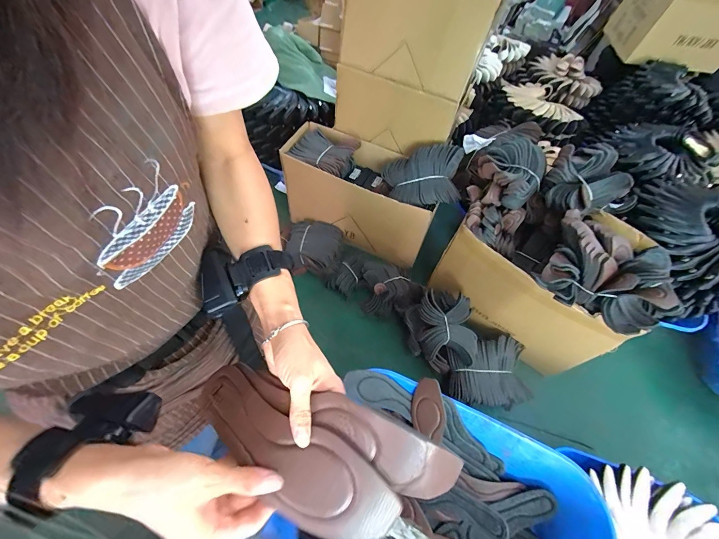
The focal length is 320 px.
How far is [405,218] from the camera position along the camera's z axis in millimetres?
1263

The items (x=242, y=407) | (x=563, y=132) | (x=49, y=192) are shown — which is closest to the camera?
(x=49, y=192)

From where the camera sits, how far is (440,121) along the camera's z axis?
1.215 meters

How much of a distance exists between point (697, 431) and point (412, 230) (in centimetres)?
127.8

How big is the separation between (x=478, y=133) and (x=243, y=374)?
4.840ft

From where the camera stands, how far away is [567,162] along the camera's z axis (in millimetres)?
1007

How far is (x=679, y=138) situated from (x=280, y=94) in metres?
1.935

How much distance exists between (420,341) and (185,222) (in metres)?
1.033

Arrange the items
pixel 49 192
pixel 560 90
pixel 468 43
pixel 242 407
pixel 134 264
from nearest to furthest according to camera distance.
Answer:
pixel 49 192 < pixel 134 264 < pixel 242 407 < pixel 468 43 < pixel 560 90

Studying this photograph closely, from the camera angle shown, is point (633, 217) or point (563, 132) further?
point (563, 132)

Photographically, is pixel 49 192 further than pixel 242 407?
No

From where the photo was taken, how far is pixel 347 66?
1.250 m

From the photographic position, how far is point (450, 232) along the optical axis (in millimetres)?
1439

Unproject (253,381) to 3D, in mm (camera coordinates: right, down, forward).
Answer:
(-113, 120, 340)

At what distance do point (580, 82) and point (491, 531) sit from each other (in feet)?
7.995

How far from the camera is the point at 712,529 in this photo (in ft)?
2.728

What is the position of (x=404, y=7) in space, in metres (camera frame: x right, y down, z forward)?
(0.151, -0.870, 1.060)

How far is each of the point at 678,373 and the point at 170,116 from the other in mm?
1803

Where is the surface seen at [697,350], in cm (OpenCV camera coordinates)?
(133.2, 31.8, 125.6)

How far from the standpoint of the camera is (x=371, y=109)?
4.299ft

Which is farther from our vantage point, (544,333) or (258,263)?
(544,333)

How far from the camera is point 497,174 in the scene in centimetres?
102.7

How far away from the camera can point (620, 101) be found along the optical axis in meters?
1.796
